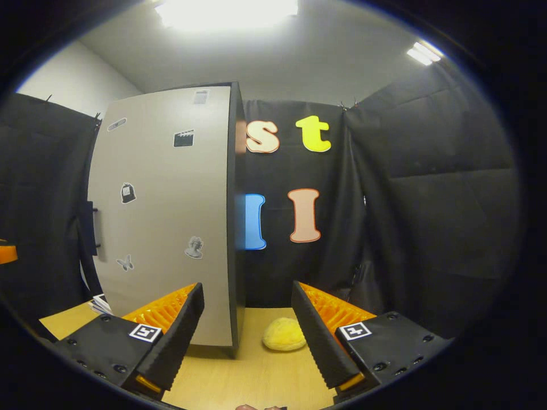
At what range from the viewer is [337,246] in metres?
0.976

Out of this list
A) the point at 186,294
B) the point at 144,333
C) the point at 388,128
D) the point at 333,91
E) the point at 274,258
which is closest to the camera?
the point at 144,333

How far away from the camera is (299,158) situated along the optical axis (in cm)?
102.5

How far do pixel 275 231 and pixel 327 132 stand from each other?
780 mm

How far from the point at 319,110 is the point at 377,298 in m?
1.330

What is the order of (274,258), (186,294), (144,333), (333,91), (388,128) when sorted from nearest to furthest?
(144,333), (186,294), (388,128), (274,258), (333,91)

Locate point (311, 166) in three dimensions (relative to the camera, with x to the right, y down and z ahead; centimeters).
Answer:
(23.0, -25.4, 103.1)

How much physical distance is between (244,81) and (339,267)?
1.712 m

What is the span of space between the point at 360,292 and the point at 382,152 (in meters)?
0.815

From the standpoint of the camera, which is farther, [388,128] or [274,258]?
[274,258]

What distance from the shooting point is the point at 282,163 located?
1005mm

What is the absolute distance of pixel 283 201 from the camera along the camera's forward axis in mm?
986

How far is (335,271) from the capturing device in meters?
0.943

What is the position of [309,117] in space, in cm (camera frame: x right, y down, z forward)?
(26.1, -65.5, 107.2)

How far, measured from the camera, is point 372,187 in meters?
0.842

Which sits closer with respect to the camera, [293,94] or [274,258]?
[274,258]

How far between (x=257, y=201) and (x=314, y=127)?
664 millimetres

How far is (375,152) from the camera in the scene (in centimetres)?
81.4

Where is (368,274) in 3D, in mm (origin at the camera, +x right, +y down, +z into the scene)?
(523, 408, 810)

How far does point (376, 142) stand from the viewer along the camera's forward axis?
80.1cm

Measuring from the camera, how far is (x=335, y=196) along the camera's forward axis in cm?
103.6

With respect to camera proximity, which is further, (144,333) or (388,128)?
(388,128)

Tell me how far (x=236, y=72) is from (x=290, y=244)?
1.667 metres
